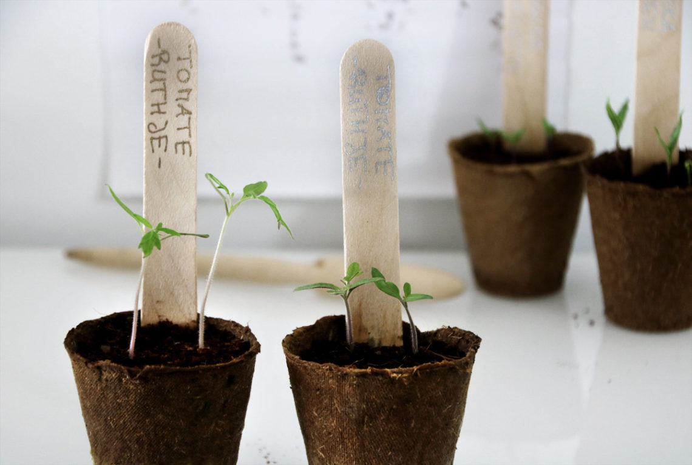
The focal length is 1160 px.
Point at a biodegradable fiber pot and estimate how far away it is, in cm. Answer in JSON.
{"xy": [519, 212], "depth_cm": 52.9}
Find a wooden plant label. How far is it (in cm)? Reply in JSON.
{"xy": [369, 187], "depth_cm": 35.7}
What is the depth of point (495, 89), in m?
0.58
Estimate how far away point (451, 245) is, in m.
0.61
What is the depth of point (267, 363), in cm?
45.4
